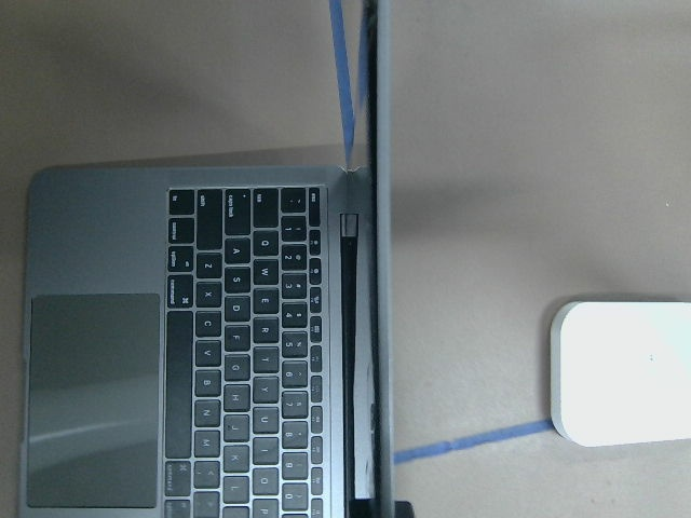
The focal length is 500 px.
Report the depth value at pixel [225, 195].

About 354 mm.

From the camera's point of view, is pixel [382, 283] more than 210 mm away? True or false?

False.

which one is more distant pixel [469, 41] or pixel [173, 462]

Pixel [469, 41].

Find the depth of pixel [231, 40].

About 378 mm.

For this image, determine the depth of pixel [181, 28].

About 369 mm.

